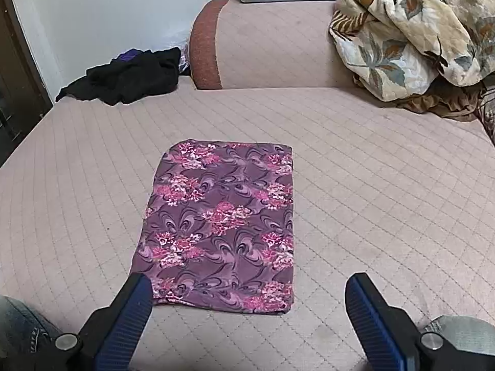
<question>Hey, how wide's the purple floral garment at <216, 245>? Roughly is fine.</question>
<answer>Roughly 22 cm.</answer>
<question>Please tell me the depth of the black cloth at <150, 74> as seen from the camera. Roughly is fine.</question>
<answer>Roughly 84 cm.</answer>
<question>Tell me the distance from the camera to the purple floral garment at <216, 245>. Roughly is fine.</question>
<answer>Roughly 42 cm.</answer>
